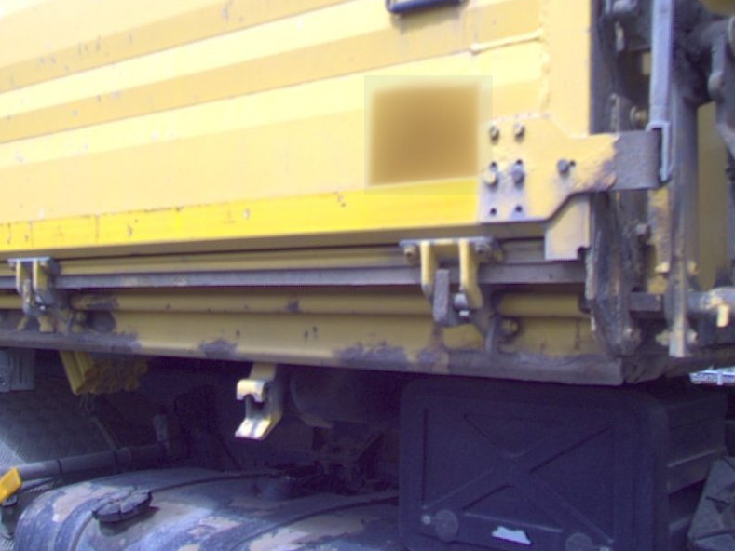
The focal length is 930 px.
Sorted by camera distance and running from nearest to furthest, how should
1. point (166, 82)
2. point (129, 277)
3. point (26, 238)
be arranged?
point (129, 277)
point (166, 82)
point (26, 238)

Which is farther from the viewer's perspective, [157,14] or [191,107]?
[191,107]

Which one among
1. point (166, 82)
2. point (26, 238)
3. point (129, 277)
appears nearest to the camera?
point (129, 277)

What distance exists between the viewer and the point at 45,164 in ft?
6.16

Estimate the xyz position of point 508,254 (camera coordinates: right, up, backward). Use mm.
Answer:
(173, 25, -1174)

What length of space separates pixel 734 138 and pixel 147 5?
37.2 inches

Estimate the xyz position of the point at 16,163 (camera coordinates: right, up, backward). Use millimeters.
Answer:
(-744, 231, -1925)

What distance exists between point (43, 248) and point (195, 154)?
38 cm

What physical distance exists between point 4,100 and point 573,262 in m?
1.05

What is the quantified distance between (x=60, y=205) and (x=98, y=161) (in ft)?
0.39

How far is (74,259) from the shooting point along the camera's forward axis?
158cm

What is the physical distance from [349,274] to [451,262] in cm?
15

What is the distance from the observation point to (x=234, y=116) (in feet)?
5.94

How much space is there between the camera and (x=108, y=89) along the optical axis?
1891 millimetres

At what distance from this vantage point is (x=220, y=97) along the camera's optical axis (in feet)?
5.96

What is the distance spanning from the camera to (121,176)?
6.17 feet

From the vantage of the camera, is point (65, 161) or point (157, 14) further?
point (65, 161)

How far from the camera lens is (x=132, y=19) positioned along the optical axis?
1547 mm

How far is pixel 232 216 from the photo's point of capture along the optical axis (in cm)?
179

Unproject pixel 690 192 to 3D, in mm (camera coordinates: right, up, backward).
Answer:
(371, 93, -1103)

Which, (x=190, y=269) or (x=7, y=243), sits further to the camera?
(x=7, y=243)

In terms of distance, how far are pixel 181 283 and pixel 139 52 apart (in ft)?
1.80

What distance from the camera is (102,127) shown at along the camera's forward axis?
188 centimetres
